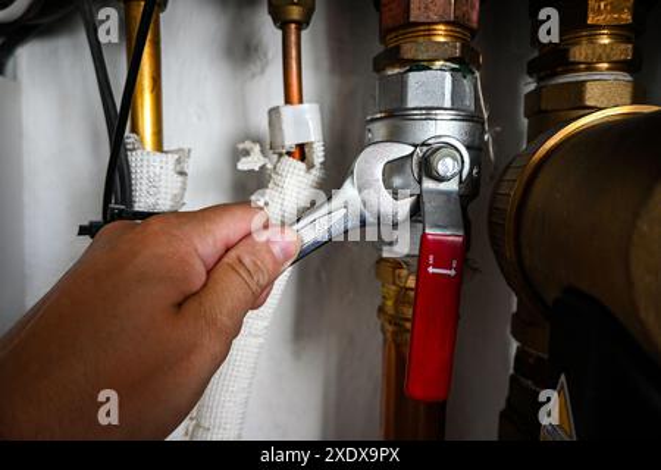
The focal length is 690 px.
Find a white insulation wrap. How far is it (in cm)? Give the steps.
Pixel: (257, 322)
Edges: (213, 439), (313, 107)
Size in the image = √((313 - 213)² + (439 - 107)²) = 347 px
Real size ≈ 17.9 cm
Distance = focal length × real size / size in the image = 690 × 17.9 / 347 = 35.6 cm
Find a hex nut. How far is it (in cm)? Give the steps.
Pixel: (579, 96)
Edges: (526, 102), (635, 90)
Size in the image = √((635 - 526)² + (102 - 90)²) = 110 px
Real size ≈ 5.4 cm
Distance = focal length × real size / size in the image = 690 × 5.4 / 110 = 33.9 cm
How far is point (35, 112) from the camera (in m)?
0.398
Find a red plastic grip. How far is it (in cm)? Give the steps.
Pixel: (435, 316)
Edges: (426, 400), (444, 235)
Size in the image = √((444 - 426)² + (400 - 235)²) = 166 px
Real size ≈ 7.4 cm
Distance = focal length × real size / size in the image = 690 × 7.4 / 166 = 30.8 cm
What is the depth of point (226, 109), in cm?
40.1
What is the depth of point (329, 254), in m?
0.416
